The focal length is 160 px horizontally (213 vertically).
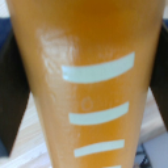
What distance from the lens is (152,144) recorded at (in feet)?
1.579

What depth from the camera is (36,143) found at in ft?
1.344

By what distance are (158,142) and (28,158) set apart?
37.1cm

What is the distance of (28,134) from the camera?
0.384m

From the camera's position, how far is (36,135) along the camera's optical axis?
0.391 m

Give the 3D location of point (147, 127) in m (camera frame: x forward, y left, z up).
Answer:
(0.453, -0.176, -0.092)

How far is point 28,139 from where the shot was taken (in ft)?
1.295

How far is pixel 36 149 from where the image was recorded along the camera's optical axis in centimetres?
42.2

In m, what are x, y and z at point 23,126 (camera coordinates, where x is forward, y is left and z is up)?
(0.365, 0.137, -0.072)

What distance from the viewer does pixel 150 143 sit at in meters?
0.484

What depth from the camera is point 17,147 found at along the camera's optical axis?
0.405 meters

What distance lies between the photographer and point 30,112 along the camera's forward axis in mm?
343

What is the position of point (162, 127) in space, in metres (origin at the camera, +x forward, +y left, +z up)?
(0.466, -0.221, -0.095)

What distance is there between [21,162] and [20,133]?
10.3 cm

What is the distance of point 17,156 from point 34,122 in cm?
11.9
